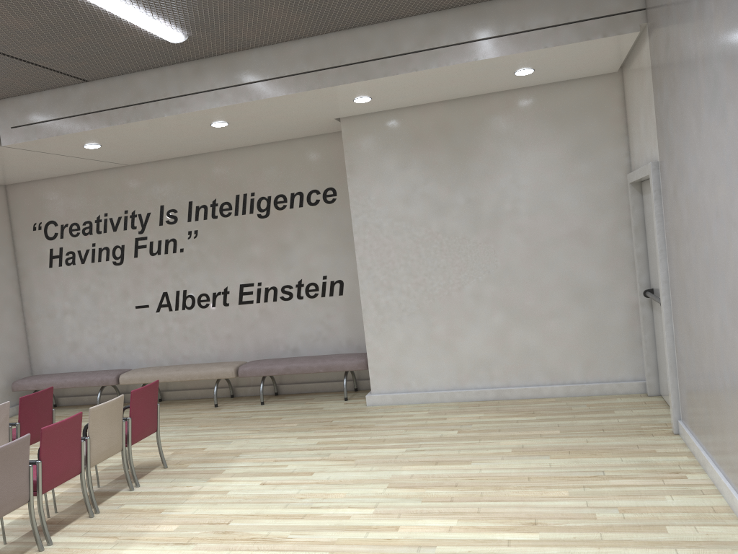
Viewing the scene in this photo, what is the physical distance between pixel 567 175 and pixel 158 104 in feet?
14.6

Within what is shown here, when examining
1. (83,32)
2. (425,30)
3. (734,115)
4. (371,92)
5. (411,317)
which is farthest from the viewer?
(411,317)

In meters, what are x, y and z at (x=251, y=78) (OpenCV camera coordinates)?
(-1.16, -1.96, 6.30)

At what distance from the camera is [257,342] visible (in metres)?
9.11

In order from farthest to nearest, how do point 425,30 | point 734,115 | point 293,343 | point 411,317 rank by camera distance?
point 293,343
point 411,317
point 425,30
point 734,115

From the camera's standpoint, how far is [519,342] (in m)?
7.38

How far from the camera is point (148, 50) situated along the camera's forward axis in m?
5.98

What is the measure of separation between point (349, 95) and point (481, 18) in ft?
5.02

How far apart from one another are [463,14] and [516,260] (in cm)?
280

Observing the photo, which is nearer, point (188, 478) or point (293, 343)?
point (188, 478)

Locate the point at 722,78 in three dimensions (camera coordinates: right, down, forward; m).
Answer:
(1.97, -1.11, 3.57)

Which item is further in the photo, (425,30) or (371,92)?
(371,92)

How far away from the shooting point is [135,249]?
31.1 feet

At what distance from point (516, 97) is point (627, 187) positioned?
5.18ft

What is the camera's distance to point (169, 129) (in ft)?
23.6

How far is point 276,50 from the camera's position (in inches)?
245

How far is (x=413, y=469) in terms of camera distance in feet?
18.1

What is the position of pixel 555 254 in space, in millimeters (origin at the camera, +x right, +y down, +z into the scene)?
(2100, -263, 7204)

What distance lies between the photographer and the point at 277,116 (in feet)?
23.5

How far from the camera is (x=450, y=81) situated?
641cm

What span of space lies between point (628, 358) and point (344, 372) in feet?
12.1

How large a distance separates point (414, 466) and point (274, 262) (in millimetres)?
4209
